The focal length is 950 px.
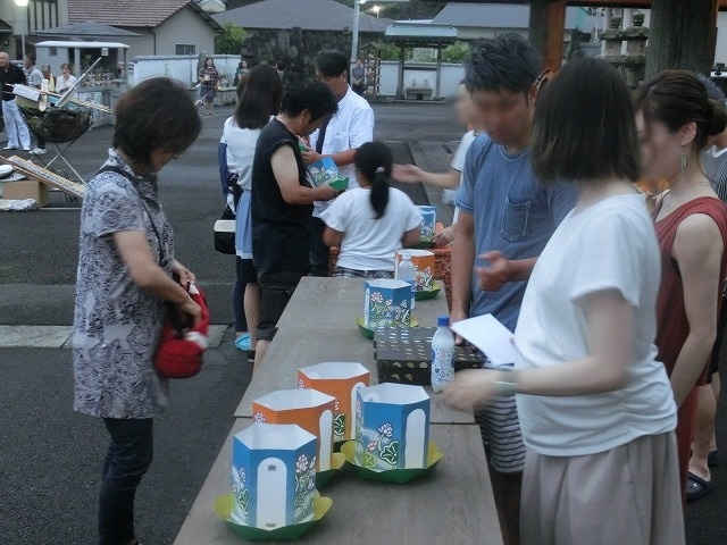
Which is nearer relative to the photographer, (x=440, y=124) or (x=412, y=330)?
(x=412, y=330)

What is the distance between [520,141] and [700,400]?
162 cm

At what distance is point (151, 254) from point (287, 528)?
1.18 meters

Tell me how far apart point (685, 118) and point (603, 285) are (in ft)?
3.00

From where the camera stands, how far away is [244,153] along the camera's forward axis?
5.43m

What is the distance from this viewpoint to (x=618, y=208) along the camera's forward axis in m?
1.91

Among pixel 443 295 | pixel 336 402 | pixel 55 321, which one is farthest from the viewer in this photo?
pixel 55 321

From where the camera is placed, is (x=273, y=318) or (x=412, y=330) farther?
(x=273, y=318)

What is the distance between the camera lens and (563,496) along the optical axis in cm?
215

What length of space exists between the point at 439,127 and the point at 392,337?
880 inches

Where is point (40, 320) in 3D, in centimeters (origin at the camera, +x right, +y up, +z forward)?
(-239, -36, 700)

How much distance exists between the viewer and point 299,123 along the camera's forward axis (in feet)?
15.1

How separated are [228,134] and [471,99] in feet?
9.48

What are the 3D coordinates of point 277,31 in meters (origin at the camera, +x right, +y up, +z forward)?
(-4.19, 11.79, 46.31)

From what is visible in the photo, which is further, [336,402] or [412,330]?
[412,330]

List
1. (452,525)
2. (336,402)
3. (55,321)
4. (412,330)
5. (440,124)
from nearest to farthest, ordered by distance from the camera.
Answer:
(452,525)
(336,402)
(412,330)
(55,321)
(440,124)

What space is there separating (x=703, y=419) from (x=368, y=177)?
1924mm

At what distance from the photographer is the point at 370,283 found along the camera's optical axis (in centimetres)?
355

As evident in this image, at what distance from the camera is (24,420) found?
16.5ft

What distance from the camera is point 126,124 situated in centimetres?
291

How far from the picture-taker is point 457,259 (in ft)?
11.1

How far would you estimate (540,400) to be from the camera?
2123 millimetres

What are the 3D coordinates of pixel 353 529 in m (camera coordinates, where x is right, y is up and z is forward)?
(-0.02, -0.57, 2.10)
